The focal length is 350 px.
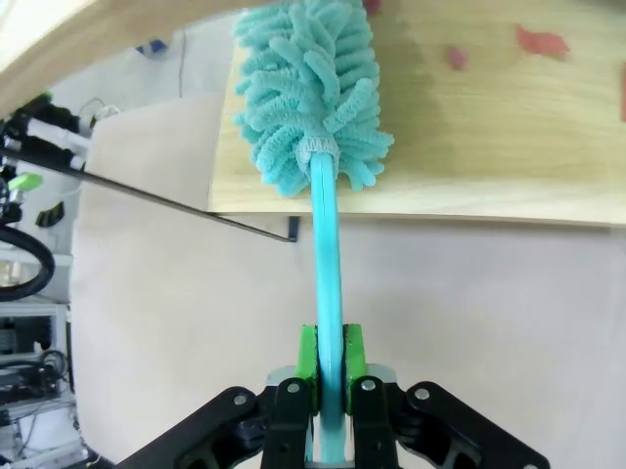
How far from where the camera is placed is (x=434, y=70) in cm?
20.2

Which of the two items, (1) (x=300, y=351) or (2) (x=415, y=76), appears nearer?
(1) (x=300, y=351)

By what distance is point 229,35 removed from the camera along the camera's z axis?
1554 mm

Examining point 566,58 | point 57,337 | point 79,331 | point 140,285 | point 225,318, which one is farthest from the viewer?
point 57,337

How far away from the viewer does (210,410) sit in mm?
94

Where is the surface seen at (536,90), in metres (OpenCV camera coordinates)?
(0.146, -0.098, 0.181)

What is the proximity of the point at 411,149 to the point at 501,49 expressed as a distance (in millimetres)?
102

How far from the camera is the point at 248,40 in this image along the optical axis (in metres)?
0.144

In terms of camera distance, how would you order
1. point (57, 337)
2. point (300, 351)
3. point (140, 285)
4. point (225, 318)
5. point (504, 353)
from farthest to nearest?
point (57, 337) > point (140, 285) > point (225, 318) > point (504, 353) > point (300, 351)

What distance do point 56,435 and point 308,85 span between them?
7.588ft

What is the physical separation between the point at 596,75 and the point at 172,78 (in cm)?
189.3

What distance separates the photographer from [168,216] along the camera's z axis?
449mm

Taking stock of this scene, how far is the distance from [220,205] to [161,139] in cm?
30.5

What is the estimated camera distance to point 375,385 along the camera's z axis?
104 millimetres

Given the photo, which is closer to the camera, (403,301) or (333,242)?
(333,242)

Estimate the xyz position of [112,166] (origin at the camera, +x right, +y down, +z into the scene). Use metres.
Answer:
(-0.319, -0.122, 0.497)

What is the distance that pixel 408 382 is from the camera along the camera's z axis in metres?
0.340

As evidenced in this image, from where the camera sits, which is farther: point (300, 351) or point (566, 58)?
point (566, 58)

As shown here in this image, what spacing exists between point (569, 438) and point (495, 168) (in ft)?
1.086

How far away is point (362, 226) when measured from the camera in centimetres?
37.1

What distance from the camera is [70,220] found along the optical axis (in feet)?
5.819

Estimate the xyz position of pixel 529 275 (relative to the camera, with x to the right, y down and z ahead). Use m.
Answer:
(0.223, 0.034, 0.313)
